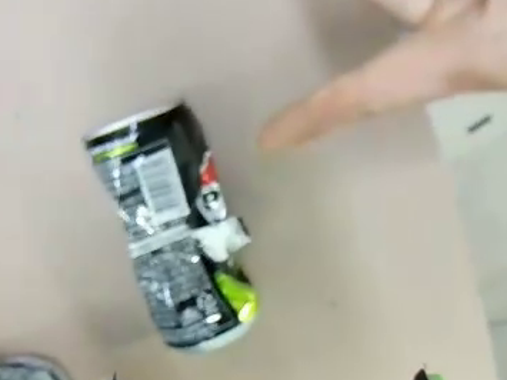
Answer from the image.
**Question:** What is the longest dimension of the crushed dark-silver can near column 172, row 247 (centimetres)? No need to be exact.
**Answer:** Approx. 11 cm.

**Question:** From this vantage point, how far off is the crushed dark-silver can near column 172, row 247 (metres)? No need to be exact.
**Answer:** Approx. 0.23 m.

